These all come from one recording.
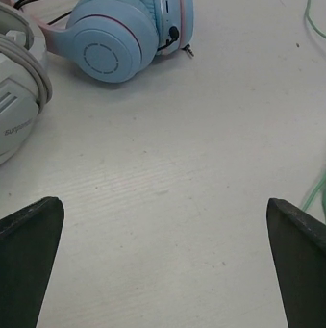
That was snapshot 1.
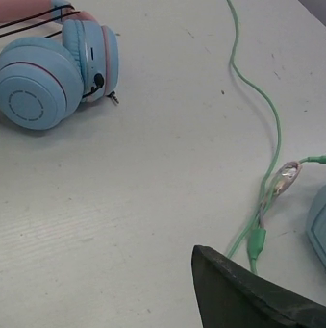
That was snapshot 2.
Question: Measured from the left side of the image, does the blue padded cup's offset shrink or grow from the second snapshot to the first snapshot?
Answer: Grow

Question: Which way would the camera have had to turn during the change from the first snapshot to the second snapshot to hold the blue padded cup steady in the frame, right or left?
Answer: Left

